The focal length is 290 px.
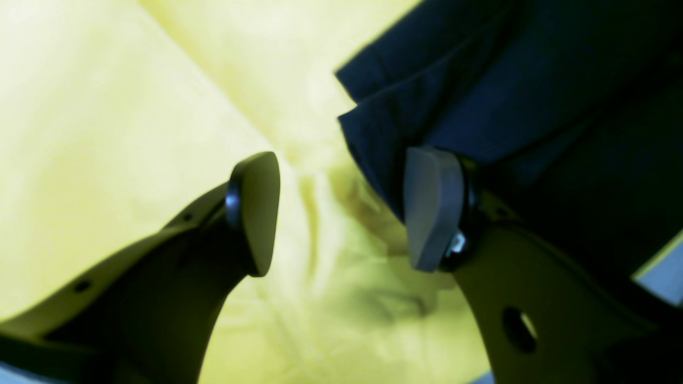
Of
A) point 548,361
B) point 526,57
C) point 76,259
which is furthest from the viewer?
point 76,259

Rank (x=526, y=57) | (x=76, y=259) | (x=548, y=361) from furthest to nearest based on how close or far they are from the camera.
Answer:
1. (x=76, y=259)
2. (x=526, y=57)
3. (x=548, y=361)

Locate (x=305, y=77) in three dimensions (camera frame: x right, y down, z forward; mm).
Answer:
(-21, -60, 147)

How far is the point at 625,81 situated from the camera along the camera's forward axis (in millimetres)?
125

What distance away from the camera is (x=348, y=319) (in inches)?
7.44

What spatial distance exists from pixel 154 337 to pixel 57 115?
166 mm

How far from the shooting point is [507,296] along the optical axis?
73 mm

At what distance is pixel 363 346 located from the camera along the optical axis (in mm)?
195

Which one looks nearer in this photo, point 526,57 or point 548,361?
point 548,361

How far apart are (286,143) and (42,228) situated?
0.541 feet

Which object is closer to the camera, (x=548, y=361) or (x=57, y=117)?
(x=548, y=361)

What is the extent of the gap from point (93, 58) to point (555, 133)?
0.23 m

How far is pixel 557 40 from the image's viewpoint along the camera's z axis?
13.1 cm

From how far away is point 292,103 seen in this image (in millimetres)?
151

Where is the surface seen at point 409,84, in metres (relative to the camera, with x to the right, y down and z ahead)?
(0.029, -0.053, 0.138)

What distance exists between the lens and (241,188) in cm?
8.3

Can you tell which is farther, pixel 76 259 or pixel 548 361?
pixel 76 259

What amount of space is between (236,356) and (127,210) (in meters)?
0.12

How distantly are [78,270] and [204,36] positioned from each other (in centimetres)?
17.0

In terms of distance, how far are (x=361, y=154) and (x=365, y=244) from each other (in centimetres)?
5.9

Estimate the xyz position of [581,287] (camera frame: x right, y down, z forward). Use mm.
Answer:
(43, 17, 53)

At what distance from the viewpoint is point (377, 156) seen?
13.8 centimetres

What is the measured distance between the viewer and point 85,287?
5.4cm
